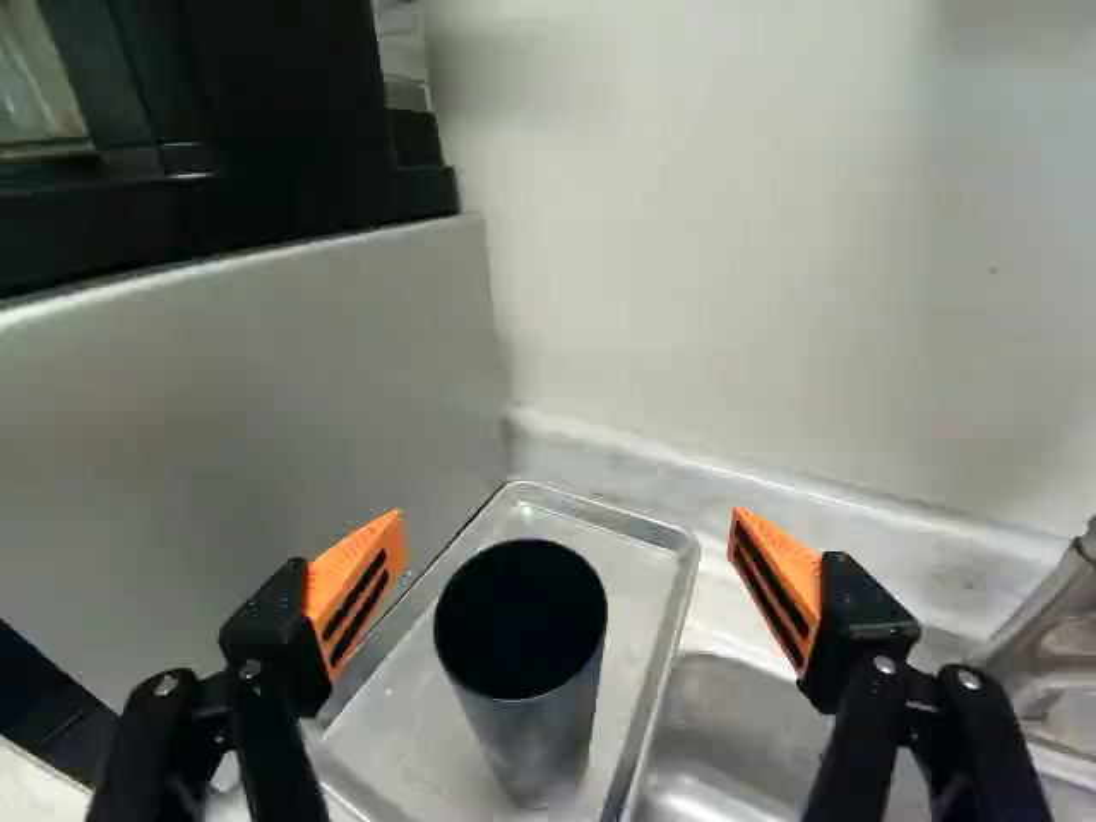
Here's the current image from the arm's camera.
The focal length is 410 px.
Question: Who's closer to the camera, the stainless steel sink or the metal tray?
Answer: The metal tray

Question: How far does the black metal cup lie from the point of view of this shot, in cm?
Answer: About 26.7cm

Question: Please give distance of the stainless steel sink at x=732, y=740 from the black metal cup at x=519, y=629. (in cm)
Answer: About 28.1cm

